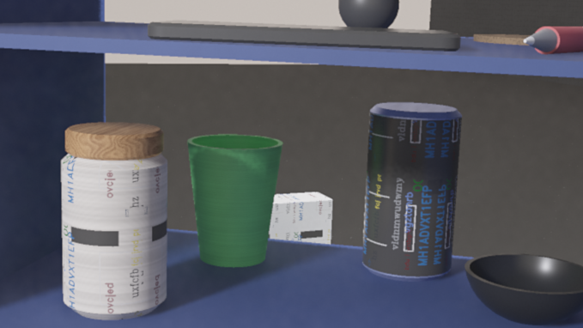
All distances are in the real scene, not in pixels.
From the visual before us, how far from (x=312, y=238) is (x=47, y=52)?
341 millimetres

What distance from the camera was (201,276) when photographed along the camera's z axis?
2.000 ft

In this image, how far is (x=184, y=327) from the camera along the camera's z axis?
1.680 feet

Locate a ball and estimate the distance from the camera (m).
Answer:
(368,2), 0.577 m

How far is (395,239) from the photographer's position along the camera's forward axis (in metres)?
0.605

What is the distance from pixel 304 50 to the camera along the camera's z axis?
38.8 cm

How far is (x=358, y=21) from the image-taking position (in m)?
0.585

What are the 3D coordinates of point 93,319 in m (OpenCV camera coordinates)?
(-0.120, 0.094, 0.520)

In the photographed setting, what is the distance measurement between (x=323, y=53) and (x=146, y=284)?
0.684 feet

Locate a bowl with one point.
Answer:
[531,279]

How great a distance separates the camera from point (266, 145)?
2.174ft

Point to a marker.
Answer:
(563,39)

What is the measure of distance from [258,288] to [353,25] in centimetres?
19.2

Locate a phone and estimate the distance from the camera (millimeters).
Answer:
(305, 35), 409 millimeters

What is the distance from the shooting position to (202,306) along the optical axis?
1.802 ft

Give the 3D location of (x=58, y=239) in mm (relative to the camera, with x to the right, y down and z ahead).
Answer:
(-179, 58, 664)

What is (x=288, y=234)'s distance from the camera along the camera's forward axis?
0.845 metres
